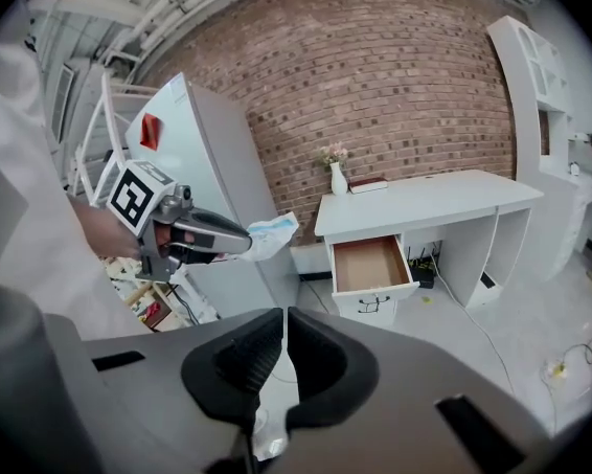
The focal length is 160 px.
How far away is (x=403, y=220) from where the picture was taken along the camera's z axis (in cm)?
53.2

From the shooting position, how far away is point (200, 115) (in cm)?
48.7

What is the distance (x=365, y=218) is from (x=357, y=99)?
33.02 inches

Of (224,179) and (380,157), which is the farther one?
(380,157)

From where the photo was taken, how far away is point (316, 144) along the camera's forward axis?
997 millimetres

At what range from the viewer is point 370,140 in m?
0.92

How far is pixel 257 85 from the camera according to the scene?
83.7 centimetres

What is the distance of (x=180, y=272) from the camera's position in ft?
2.87

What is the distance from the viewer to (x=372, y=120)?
856 mm

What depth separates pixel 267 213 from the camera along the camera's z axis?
1.03 meters

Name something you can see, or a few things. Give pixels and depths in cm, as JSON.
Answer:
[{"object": "wrapper", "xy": [273, 233], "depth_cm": 24.5}, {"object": "drawer", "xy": [368, 265], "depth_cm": 74.6}]

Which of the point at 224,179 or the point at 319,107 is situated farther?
the point at 319,107

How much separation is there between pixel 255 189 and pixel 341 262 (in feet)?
2.11

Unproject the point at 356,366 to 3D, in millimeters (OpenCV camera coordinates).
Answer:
(21, 45, 45)

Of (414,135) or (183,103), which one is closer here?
(183,103)

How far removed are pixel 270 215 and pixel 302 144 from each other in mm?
548

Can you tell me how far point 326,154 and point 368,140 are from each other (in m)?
0.32

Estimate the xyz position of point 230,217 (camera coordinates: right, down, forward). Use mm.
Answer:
(-286, -86, 653)
